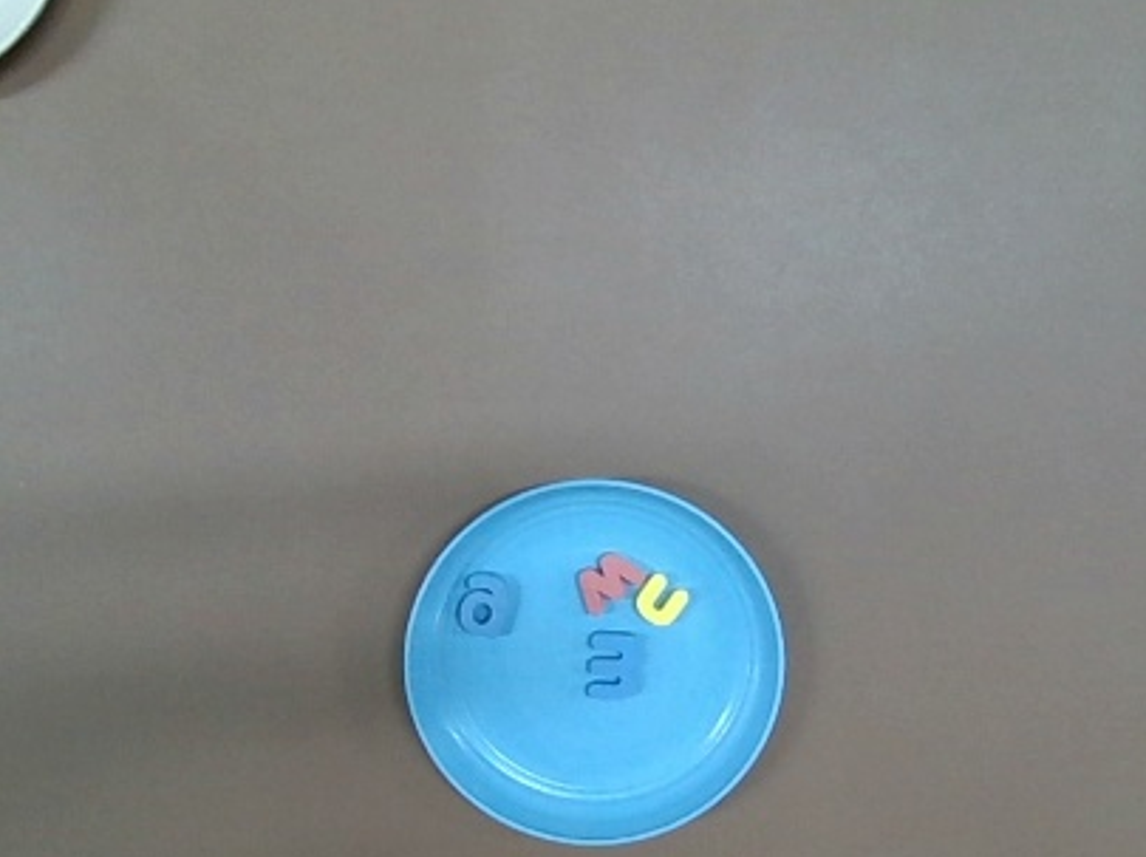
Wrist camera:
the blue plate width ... 7.8 inches
